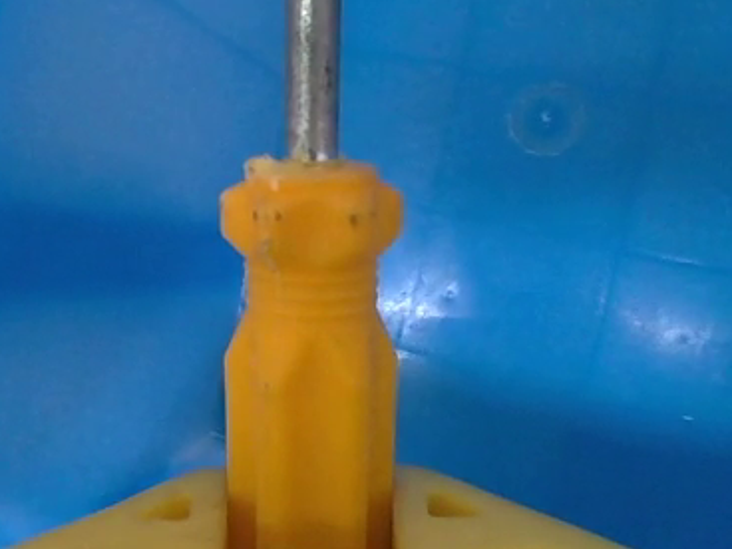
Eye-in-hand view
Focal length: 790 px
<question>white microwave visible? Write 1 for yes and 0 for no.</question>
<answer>0</answer>
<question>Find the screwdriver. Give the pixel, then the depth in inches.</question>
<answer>(309, 366), 2.9 inches</answer>
